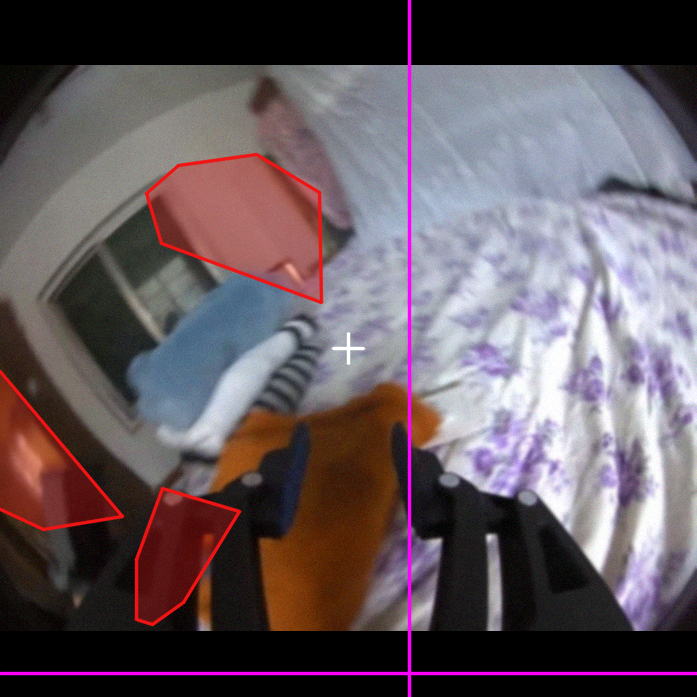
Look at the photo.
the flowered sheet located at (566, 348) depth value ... 7.2 inches
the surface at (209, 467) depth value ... 12.8 inches
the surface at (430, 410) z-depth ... 6.5 inches
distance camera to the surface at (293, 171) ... 49.6 inches
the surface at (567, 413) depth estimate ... 5.9 inches
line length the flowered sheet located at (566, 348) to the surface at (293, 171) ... 64.1 inches
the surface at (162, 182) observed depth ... 41.2 inches
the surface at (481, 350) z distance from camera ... 9.2 inches
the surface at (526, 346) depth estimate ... 8.2 inches
